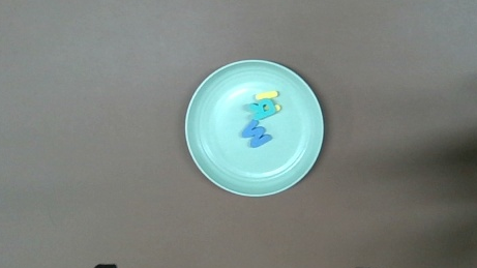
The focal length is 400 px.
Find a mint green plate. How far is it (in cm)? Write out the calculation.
Location: (266, 169)
Edges: (185, 128), (323, 128)
Size in pixels = 323 - 185 = 138 px
Actual size ≈ 20.0 cm
Distance = focal length * actual size / size in pixels = 400 * 20.0 / 138 = 58.0 cm
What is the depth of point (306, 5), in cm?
56.9
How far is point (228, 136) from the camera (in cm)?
60.2
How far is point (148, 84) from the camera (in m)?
0.601
